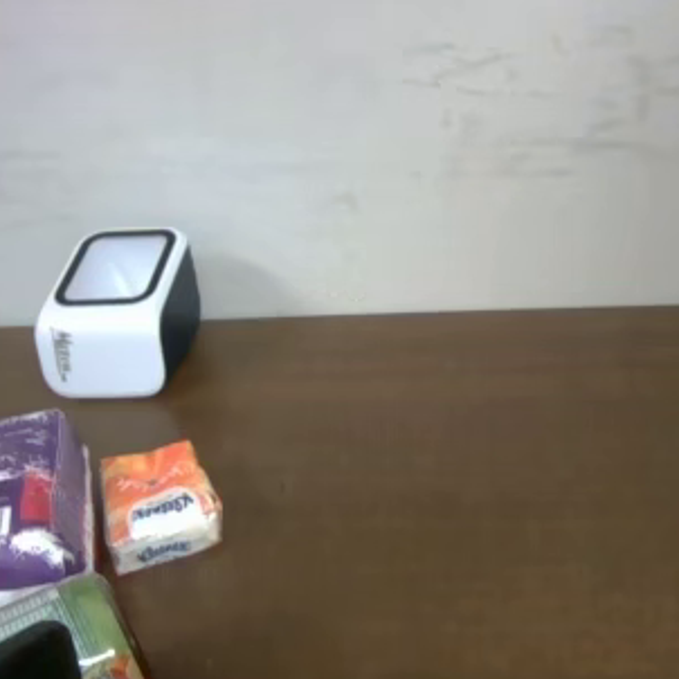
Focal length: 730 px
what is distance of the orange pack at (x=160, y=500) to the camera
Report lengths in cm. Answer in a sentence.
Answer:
The distance from the camera to the orange pack at (x=160, y=500) is 36.9 centimeters.
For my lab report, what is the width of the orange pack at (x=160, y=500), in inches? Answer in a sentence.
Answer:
The orange pack at (x=160, y=500) is roughly 2.1 inches across.
